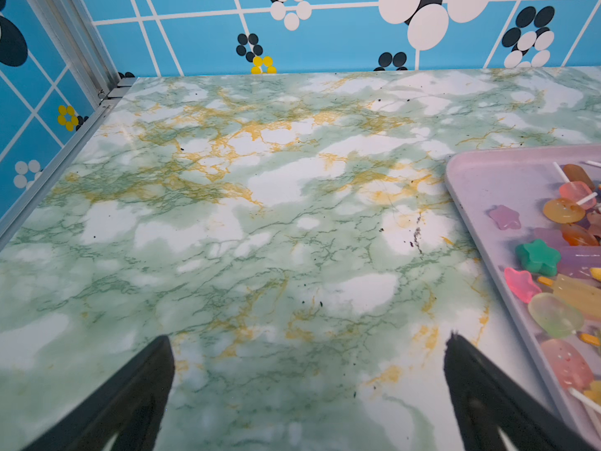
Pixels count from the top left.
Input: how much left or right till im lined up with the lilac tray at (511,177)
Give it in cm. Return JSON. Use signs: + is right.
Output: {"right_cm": 18.6}
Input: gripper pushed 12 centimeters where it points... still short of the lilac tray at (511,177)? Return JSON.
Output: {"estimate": true}
